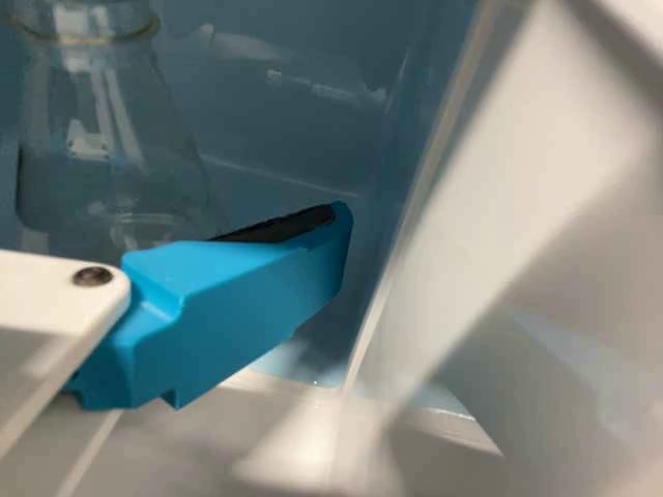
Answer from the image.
Query: Would point 185,70 be more than 18 centimetres from the camera in this shot? Reply YES or NO.
Result: YES.
Query: Which has the larger depth value, point 309,337 or point 275,144?
Result: Point 275,144.
Query: Point 301,437 from point 185,70, distance? Don't use digits.
Result: Eighteen centimetres.
Query: So how much further back is point 373,202 than point 301,437, then? Don't use digits.
Result: Eight centimetres.
Query: i need the depth for point 306,324
Don't use digits.
Result: Nineteen centimetres.
